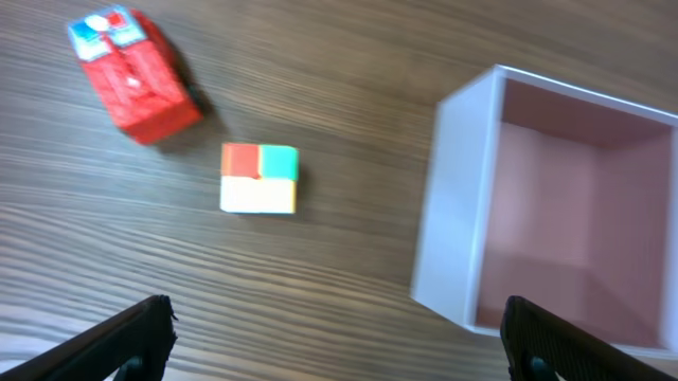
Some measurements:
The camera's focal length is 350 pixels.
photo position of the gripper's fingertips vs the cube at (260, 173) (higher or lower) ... lower
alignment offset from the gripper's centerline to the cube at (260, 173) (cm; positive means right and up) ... -5.7, -2.5
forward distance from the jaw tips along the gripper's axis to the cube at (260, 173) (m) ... 0.158
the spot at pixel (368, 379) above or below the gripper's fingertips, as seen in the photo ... below
